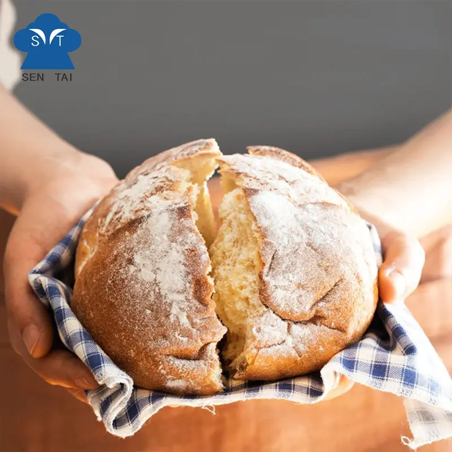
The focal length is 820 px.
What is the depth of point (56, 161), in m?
0.76
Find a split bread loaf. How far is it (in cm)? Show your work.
Pixel: (234, 288)
Opposite edges: (75, 279), (374, 261)
Size in the image = √((374 - 75)² + (279 - 261)²) = 300 px
Real size ≈ 19.0 cm
Distance = focal length · real size / size in the image = 820 · 19.0 / 300 = 51.9 cm
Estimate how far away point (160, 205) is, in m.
0.54
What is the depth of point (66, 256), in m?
0.60
